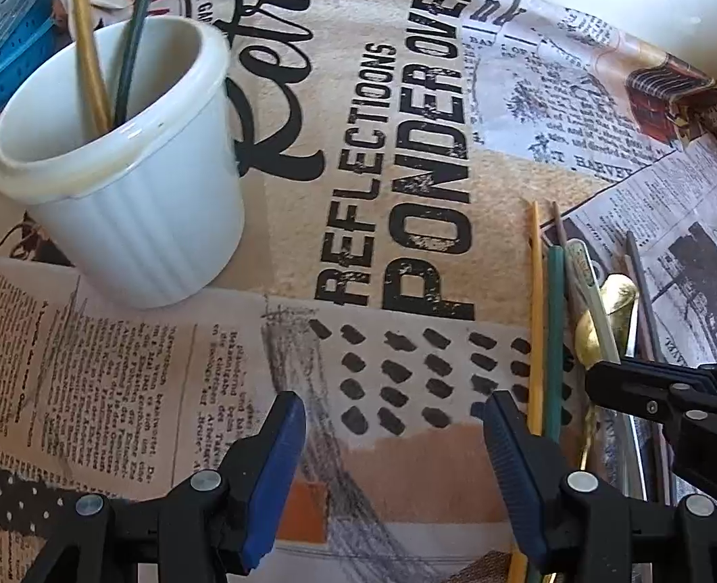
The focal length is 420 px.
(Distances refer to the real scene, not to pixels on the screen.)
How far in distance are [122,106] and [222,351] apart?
105 millimetres

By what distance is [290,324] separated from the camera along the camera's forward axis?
0.552 feet

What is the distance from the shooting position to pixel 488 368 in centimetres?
16.5

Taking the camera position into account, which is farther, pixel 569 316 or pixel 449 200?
pixel 449 200

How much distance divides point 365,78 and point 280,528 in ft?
0.827

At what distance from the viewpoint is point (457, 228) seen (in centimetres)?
19.6

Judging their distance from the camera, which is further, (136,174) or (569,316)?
(569,316)

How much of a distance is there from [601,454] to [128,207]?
0.203 m

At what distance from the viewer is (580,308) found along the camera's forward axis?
6.92 inches

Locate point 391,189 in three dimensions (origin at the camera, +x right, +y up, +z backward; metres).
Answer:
(0.016, 0.051, -0.203)

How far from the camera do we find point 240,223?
18.1cm

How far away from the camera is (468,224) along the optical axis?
0.646 feet

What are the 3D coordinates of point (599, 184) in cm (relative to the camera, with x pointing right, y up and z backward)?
(14.8, 6.7, -22.1)

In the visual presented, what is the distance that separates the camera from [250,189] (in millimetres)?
198

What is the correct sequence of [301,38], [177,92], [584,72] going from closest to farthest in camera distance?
1. [177,92]
2. [301,38]
3. [584,72]

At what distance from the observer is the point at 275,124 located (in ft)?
0.722

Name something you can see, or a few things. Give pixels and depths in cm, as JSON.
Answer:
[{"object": "white ribbed cup", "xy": [138, 213], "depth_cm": 11.2}]

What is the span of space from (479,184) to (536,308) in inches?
2.95
